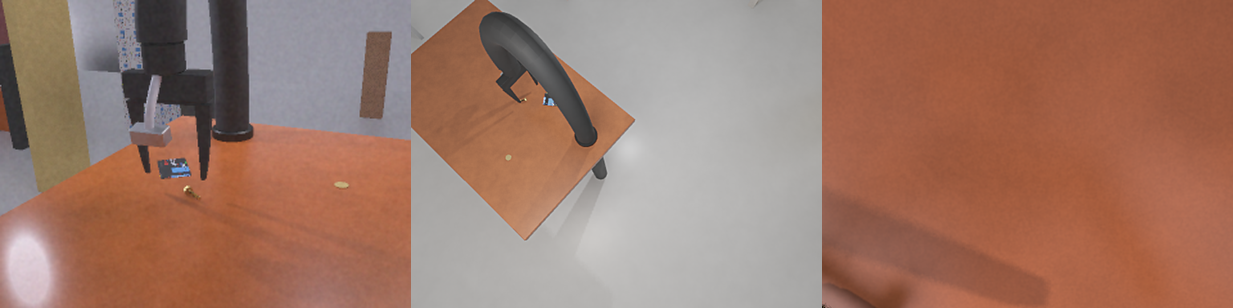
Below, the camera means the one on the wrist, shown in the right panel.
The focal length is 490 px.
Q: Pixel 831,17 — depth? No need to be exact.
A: The range from the camera to pixel 831,17 is 10 cm.
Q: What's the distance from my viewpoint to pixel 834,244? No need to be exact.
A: Relative to the camera, pixel 834,244 sits at a depth of 10 cm.
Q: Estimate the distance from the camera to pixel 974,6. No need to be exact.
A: The camera sees pixel 974,6 at a depth of 10 cm.
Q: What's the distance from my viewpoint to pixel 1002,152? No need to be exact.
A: The photo places pixel 1002,152 at a depth of 10 cm.
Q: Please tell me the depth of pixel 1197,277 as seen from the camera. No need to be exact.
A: From the lens, pixel 1197,277 is about 11 cm away.
